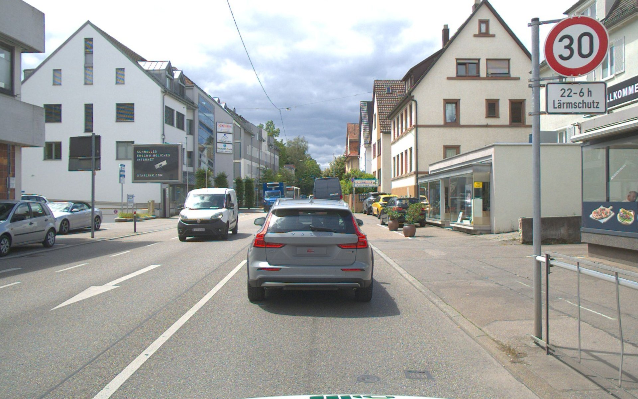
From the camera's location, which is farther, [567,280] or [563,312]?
[567,280]

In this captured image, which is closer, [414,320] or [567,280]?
[414,320]

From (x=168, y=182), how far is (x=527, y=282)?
35.0 metres

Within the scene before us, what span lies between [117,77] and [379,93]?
24.8m

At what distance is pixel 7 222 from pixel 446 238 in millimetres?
13576

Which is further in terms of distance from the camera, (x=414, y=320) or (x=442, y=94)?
(x=442, y=94)

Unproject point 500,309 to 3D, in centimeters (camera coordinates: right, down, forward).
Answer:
(239, 146, 726)

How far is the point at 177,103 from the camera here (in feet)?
170

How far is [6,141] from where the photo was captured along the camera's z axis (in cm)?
1928

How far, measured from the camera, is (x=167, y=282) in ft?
31.9

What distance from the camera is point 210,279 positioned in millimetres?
10013

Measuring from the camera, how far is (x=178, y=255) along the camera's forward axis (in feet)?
46.4

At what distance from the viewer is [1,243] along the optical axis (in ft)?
47.2

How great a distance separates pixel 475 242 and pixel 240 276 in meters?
8.96

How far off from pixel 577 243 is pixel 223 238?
471 inches

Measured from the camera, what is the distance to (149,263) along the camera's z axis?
1257 cm

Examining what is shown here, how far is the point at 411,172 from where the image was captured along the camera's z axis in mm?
35716

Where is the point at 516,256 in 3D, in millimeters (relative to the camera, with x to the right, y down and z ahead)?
(4785, 1420, 13353)

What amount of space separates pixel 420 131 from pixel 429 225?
32.0 ft

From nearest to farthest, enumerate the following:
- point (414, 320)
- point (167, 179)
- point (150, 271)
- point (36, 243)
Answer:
1. point (414, 320)
2. point (150, 271)
3. point (36, 243)
4. point (167, 179)

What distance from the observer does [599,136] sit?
38.1 ft

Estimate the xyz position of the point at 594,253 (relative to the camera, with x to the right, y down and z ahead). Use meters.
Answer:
(6.44, 1.29, 12.76)

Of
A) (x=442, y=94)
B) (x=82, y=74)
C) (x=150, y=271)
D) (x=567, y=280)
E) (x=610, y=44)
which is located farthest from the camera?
(x=82, y=74)
